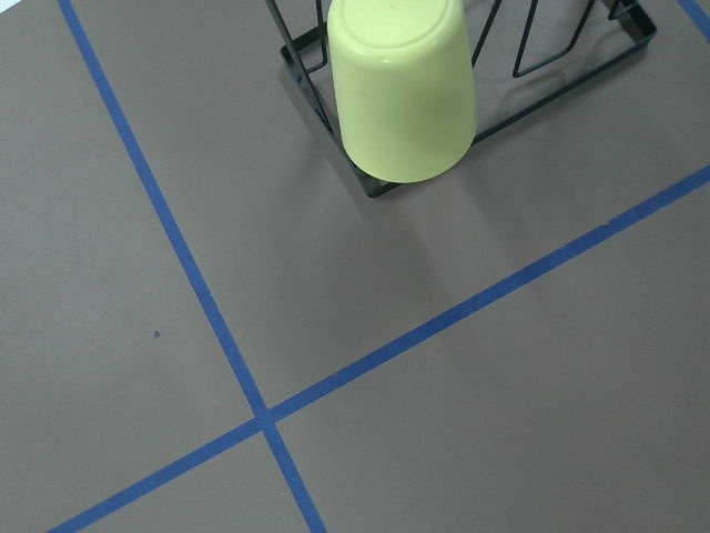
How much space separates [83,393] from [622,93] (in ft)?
1.45

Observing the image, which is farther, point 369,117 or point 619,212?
point 619,212

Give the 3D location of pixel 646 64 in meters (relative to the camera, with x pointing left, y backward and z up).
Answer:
(-0.204, -0.359, 0.143)

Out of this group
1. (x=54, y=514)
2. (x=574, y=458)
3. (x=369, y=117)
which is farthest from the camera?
(x=54, y=514)

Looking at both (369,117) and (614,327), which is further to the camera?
(614,327)

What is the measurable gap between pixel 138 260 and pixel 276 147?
13.4 centimetres

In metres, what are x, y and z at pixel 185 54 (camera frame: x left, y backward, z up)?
(0.133, -0.403, 0.168)

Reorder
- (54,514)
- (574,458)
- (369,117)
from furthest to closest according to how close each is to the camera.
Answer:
(54,514)
(574,458)
(369,117)

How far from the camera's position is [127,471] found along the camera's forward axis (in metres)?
0.36

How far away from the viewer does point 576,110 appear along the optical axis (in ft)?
1.19

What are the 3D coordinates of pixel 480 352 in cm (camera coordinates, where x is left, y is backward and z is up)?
(-8.5, -34.7, -5.7)

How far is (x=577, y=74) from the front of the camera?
1.189 feet

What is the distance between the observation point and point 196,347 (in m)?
0.37

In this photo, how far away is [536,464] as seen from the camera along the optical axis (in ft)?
1.10

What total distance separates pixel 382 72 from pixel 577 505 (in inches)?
11.45

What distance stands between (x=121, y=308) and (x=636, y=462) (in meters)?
0.37

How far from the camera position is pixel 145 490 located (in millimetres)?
361

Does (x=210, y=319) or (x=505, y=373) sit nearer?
(x=505, y=373)

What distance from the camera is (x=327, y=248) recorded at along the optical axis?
36.9cm

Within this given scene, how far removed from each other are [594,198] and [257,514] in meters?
0.32

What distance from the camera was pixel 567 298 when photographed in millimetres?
345

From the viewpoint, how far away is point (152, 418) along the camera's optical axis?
36.8 cm

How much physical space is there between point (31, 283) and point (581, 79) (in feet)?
1.42
